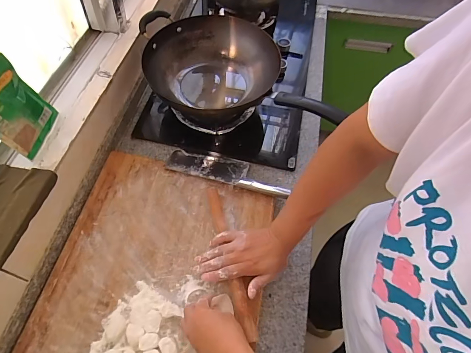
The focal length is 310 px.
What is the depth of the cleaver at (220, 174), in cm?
70.6
